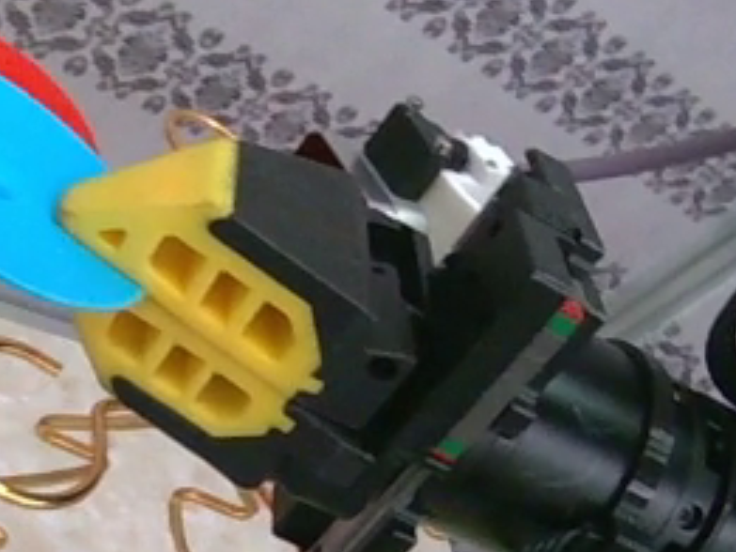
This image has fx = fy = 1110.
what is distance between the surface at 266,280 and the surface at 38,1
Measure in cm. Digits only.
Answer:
46
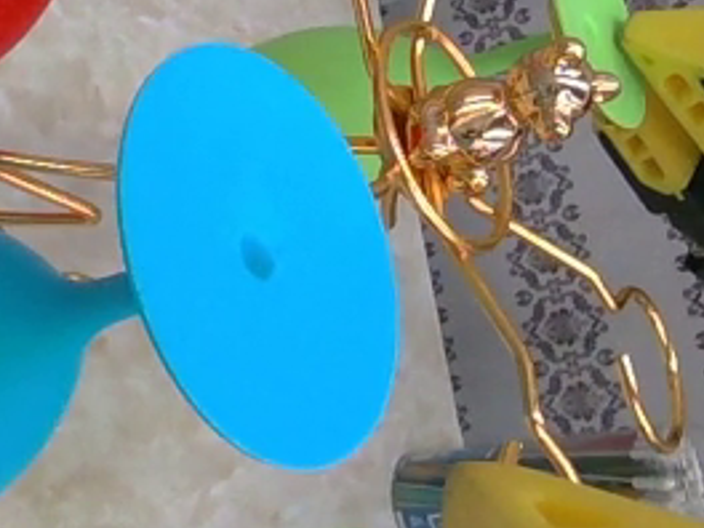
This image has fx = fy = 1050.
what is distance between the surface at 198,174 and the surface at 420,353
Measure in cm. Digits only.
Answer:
68
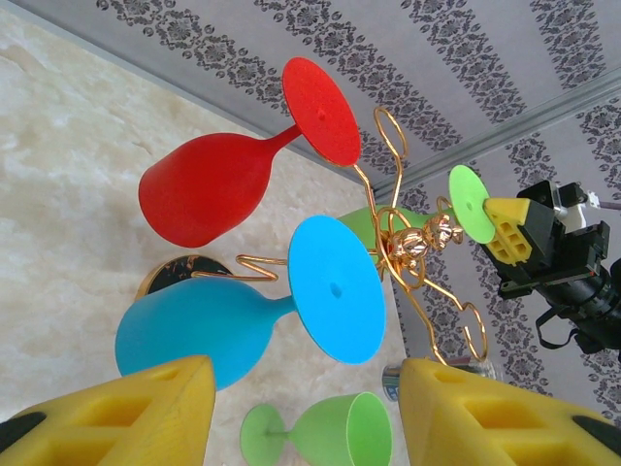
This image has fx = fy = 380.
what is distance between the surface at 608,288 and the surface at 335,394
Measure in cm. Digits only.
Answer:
41
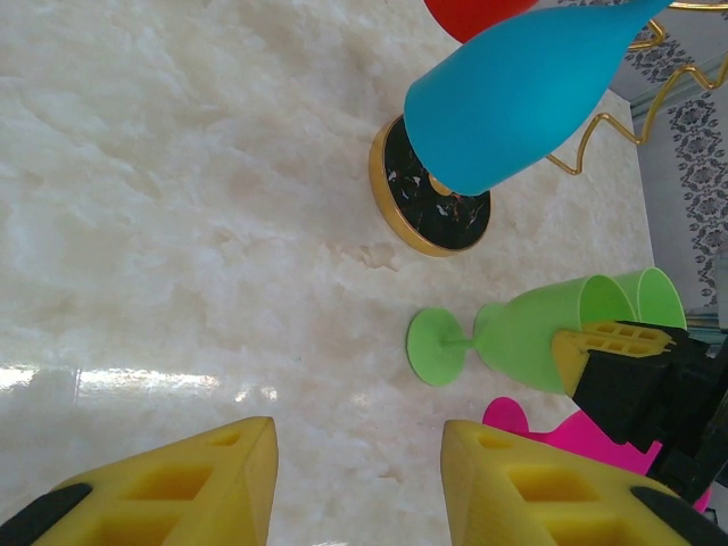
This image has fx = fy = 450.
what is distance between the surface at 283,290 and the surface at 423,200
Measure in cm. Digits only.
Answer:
17
